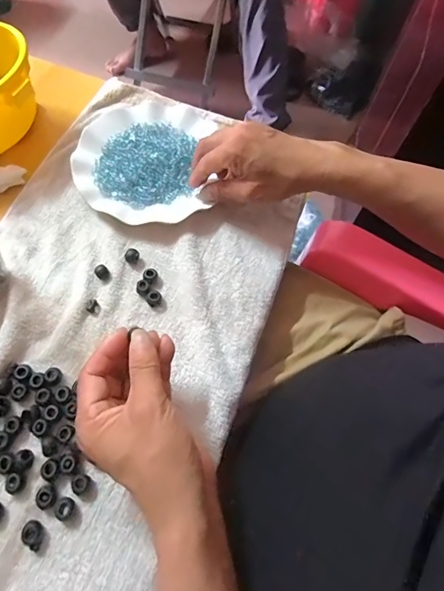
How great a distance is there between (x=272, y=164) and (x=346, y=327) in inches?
7.55

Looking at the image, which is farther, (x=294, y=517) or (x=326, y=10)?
(x=326, y=10)

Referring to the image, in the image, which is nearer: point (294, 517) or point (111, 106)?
point (294, 517)

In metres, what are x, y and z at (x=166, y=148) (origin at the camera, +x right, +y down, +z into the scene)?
(-0.066, -0.179, 0.474)

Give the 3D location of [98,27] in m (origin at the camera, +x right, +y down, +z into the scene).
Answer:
(-0.439, -0.967, 1.312)

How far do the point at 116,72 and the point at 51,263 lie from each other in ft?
3.663

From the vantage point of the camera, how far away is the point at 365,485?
0.396 m

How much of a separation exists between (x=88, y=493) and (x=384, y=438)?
0.257 metres

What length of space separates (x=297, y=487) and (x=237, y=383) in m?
0.096

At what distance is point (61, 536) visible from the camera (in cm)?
33.8

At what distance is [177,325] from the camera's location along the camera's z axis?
0.414 m

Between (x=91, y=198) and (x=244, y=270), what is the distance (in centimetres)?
18.6

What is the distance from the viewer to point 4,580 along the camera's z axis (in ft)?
1.069

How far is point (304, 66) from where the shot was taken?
49.20 inches

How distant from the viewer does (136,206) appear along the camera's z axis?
44.8cm

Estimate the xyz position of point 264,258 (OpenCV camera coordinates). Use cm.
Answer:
(4.3, -4.3, 44.8)

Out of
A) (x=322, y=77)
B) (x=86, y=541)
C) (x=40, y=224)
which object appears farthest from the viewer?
(x=322, y=77)

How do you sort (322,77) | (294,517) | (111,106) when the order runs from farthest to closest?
(322,77)
(111,106)
(294,517)

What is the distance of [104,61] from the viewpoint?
1283 millimetres

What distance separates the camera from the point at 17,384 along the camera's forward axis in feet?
1.209

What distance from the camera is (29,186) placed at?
1.492 feet

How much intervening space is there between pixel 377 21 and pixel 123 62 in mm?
833

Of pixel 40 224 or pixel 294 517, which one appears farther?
pixel 40 224
